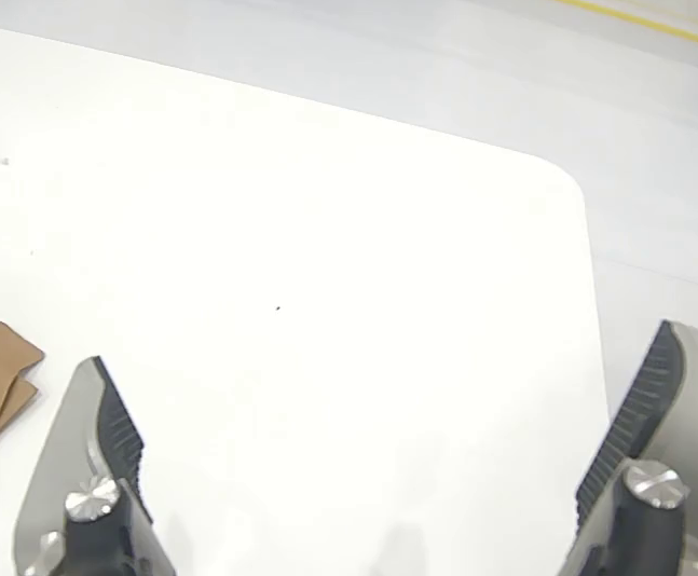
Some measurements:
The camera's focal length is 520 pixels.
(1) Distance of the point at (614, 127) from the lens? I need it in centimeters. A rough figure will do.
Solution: ~199 centimetres.
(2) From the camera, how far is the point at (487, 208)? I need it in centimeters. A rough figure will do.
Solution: ~46 centimetres.
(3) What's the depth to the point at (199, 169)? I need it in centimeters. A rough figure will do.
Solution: ~44 centimetres.
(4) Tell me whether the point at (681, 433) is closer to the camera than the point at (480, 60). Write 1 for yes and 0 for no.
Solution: 1
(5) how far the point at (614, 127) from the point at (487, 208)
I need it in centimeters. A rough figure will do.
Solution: ~186 centimetres.
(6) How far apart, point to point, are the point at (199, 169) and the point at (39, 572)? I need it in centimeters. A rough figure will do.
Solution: ~40 centimetres.
